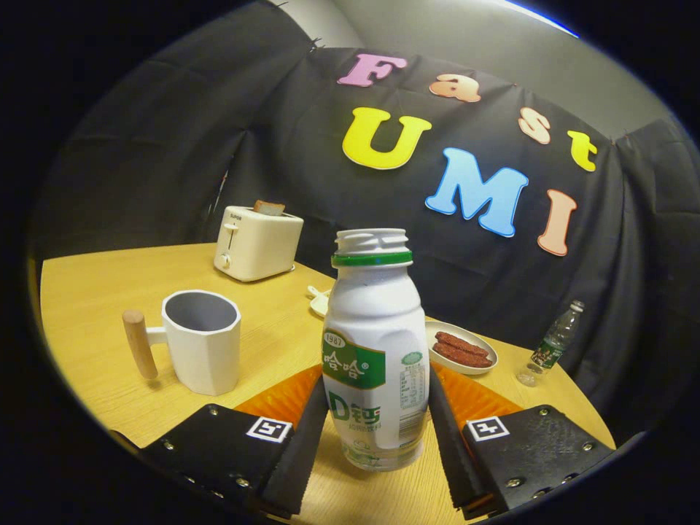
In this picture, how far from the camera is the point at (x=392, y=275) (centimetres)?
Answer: 9.7 cm
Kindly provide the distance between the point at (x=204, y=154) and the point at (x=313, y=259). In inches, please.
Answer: 30.6 in
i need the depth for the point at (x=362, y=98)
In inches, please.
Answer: 32.6 in
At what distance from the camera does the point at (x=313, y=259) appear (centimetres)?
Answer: 93.5 cm
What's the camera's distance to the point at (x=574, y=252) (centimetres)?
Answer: 62.1 cm
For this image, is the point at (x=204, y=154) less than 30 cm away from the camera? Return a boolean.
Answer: false
